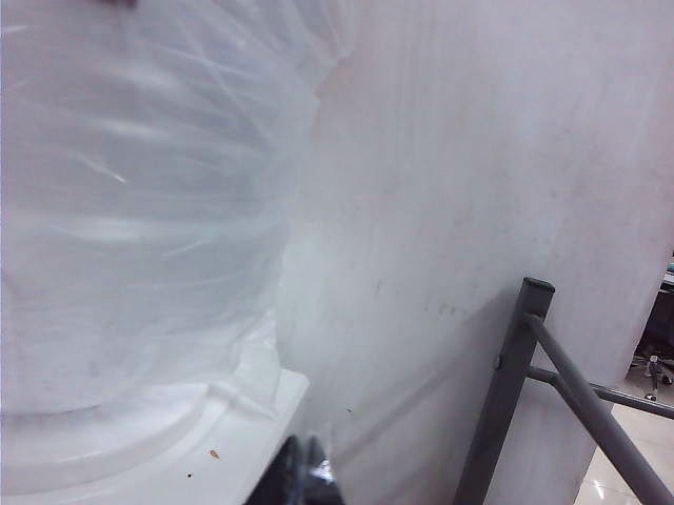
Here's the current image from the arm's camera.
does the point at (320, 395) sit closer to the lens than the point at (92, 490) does no
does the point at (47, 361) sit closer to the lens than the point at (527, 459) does yes
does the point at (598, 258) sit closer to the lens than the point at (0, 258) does no
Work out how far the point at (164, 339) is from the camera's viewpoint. Seen from the camera, the point at (164, 339) lies at a depth of 217 millimeters.
